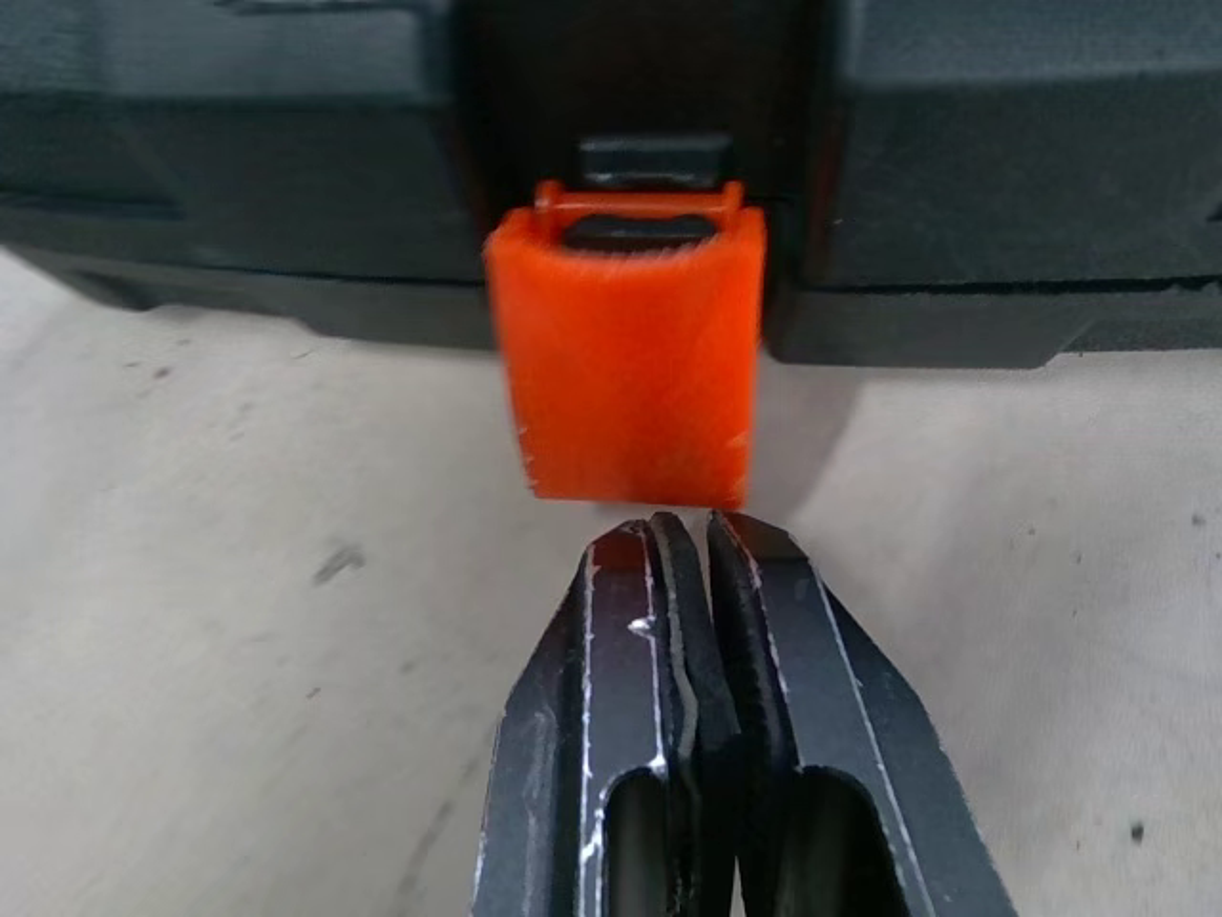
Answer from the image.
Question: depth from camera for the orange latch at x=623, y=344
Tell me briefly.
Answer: Somewhere near 7.4 centimetres.

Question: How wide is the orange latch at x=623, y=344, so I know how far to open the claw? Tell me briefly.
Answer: 2.6 centimetres, roughly.

